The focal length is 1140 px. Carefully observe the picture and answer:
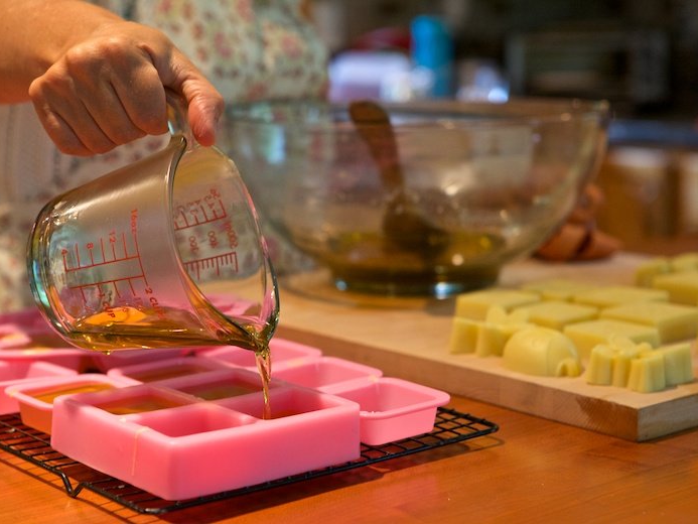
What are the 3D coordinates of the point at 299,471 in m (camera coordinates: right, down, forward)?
(-0.04, 0.16, 0.85)

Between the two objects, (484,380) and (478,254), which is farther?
(478,254)

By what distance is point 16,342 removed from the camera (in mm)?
1145

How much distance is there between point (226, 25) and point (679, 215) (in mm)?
1867

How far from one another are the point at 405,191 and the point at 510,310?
22cm

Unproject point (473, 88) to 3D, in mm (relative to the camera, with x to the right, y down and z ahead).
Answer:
(490, -682, 4461)

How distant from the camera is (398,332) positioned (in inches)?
50.6

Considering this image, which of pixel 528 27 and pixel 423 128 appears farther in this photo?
pixel 528 27

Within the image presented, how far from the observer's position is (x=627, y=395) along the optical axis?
101cm

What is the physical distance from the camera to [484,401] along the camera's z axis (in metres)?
1.11

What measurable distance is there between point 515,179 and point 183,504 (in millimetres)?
766

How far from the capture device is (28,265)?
94cm

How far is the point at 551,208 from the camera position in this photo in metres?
1.47

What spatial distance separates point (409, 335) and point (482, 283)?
277 mm

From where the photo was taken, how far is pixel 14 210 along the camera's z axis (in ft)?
5.17

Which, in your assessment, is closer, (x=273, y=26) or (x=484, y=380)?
(x=484, y=380)

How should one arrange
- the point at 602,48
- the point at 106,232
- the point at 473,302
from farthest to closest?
the point at 602,48 > the point at 473,302 > the point at 106,232

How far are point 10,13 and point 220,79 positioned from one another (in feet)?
2.14

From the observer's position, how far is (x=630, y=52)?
3975 millimetres

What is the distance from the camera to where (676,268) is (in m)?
1.54

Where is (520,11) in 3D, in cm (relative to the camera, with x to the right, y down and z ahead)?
(68, -100, 454)

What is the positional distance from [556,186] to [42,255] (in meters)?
0.75

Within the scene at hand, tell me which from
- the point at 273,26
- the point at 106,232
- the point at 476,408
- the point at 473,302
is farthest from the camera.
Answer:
the point at 273,26
